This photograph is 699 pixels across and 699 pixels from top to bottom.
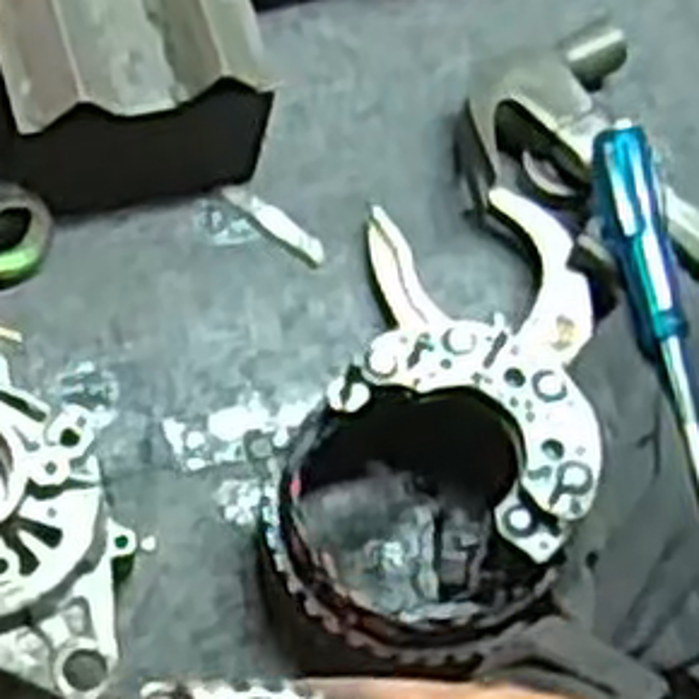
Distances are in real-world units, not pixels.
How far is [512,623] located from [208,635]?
132 millimetres

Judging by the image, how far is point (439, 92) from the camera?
0.850m

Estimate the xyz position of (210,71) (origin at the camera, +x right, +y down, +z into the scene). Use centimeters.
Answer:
(-6.2, -12.2, 72.6)

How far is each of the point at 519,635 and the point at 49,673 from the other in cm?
18.9

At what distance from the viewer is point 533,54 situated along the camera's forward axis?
0.831 m

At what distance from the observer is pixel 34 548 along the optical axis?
62.3 cm

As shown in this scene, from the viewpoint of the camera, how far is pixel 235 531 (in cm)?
71.8

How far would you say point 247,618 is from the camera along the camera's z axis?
2.301 feet

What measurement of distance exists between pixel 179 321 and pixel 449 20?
0.756ft

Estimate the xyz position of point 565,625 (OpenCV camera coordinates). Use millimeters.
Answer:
(85, 109, 645)

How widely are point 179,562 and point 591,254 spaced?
243mm

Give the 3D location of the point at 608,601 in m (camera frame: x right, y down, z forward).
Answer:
(0.104, 0.102, 0.659)

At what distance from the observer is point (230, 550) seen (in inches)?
28.08

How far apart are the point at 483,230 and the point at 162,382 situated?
0.573 ft

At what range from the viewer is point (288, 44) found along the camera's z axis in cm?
85.2

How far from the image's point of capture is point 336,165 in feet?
2.704

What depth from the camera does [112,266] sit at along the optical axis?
2.523 feet
